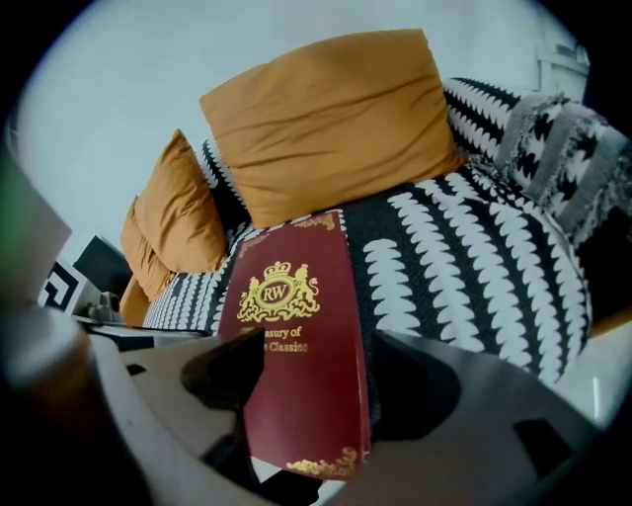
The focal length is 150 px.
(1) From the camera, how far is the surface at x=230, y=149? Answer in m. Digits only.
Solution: 0.245
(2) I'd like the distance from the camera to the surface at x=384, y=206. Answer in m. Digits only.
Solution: 0.229
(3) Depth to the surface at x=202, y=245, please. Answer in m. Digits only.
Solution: 0.313
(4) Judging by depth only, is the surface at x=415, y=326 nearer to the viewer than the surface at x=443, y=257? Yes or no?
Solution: yes
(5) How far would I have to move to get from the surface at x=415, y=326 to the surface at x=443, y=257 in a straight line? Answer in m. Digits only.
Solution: 0.089
